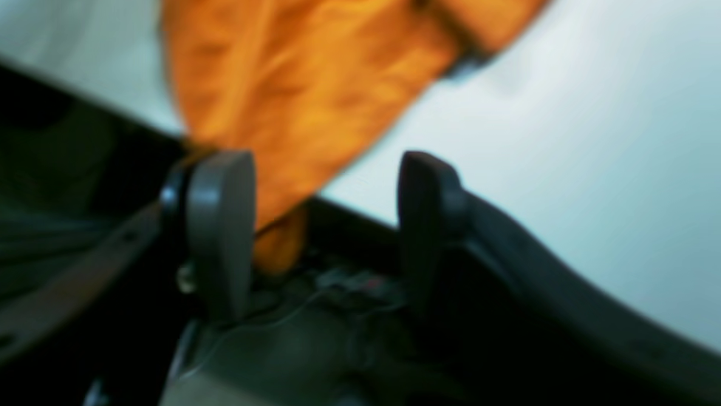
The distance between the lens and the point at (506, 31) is 223 mm.
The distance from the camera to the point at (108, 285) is 63 mm.
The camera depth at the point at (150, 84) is 218 mm.
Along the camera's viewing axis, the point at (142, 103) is 218 mm out.
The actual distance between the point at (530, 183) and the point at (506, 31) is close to 83 mm.
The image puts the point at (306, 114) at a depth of 225 mm.
